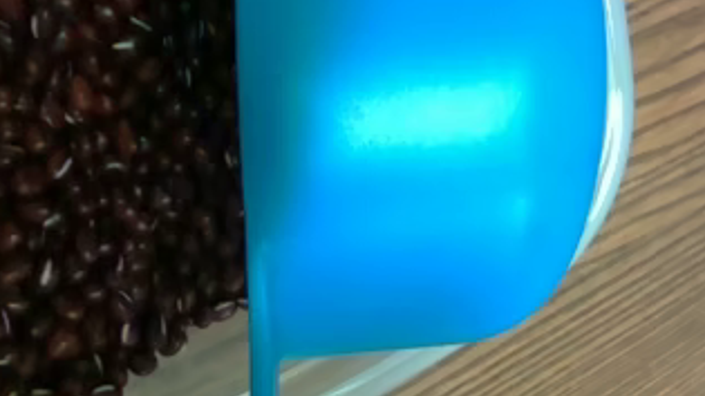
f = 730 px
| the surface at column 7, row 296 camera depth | 13.1 cm. |
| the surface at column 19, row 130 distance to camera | 13.2 cm. |
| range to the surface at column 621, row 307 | 28.3 cm. |
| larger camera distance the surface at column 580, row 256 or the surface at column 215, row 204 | The surface at column 580, row 256. |
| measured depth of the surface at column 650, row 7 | 26.1 cm. |
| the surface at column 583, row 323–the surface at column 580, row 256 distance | 2.7 cm. |
